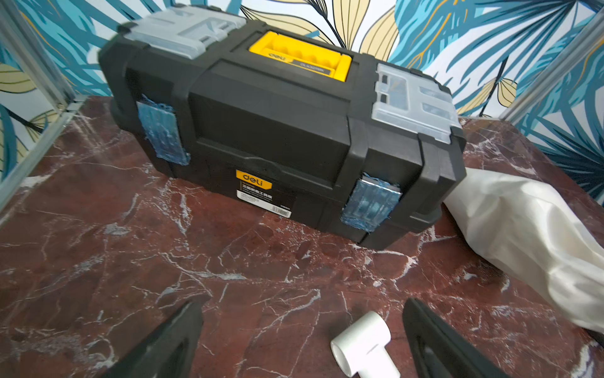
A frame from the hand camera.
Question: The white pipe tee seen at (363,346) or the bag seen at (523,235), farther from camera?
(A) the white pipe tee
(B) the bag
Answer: (B) the bag

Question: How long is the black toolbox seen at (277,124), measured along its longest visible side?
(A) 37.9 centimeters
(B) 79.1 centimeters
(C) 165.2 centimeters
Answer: (A) 37.9 centimeters

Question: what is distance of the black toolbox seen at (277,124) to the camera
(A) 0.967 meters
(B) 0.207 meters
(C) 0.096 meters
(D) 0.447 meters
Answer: (B) 0.207 meters

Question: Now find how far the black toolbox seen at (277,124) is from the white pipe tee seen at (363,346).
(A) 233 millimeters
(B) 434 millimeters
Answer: (A) 233 millimeters

